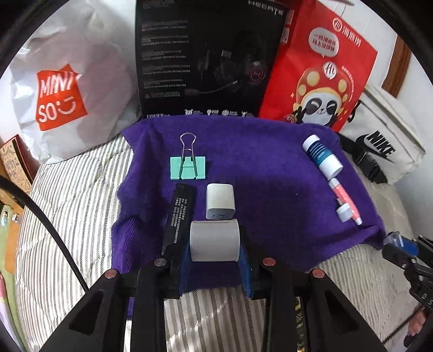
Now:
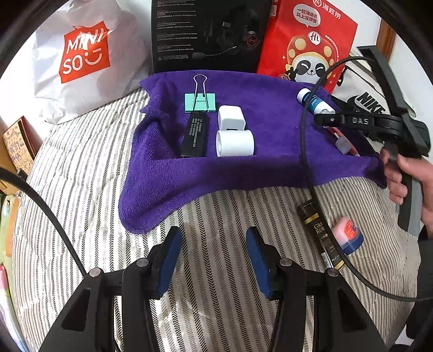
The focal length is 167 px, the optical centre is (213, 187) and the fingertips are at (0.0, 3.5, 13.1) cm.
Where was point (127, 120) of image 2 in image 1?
[110, 179]
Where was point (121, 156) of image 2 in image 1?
[105, 234]
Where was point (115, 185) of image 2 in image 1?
[102, 268]
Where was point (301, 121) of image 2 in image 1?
[304, 182]
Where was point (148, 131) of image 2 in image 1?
[126, 229]
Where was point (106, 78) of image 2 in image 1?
[86, 124]
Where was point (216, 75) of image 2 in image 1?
[211, 122]
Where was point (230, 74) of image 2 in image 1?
[228, 120]
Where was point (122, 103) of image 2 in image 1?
[107, 151]
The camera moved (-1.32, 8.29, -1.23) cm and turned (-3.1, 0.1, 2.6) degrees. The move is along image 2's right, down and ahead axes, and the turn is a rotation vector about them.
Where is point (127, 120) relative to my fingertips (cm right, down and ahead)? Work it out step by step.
Same point in image 1: (110, 179)
Lens distortion: too large to triangulate
Depth: about 20.2 cm
Right of the camera: about -12.5 cm
Down from the camera: about -9.8 cm
Offset = (right, down, depth) - fingertips = (-12.5, -9.8, 20.2) - (0.0, 3.5, 13.1) = (-12.5, -13.3, 7.1) cm
Between the fingers? no
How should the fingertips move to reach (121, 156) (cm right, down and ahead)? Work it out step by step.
Same point in image 1: (105, 234)
Lens distortion: too large to triangulate
Depth: about 16.5 cm
Right of the camera: about -10.4 cm
Down from the camera: about -3.5 cm
Offset = (right, down, depth) - fingertips = (-10.4, -3.5, 16.5) - (0.0, 3.5, 13.1) = (-10.4, -7.0, 3.4) cm
Between the fingers? no
